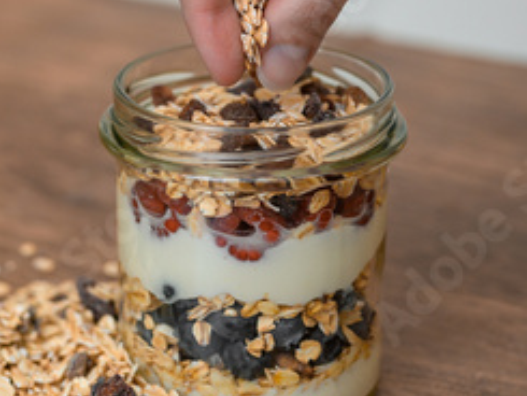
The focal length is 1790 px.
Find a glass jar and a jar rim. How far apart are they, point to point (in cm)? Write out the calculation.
Glass jar: pixel (252, 242), depth ≈ 46.5 cm
Jar rim: pixel (263, 130), depth ≈ 45.9 cm
Offset in the image plane ≈ 2.9 cm
Depth offset = 46.5 - 45.9 = 0.6 cm
Distance = √(offset in the image plane² + depth offset²) = √(2.9² + 0.6²) = 3.0 cm
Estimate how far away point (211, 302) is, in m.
0.472
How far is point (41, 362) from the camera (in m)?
0.516
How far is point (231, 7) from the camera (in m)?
0.476
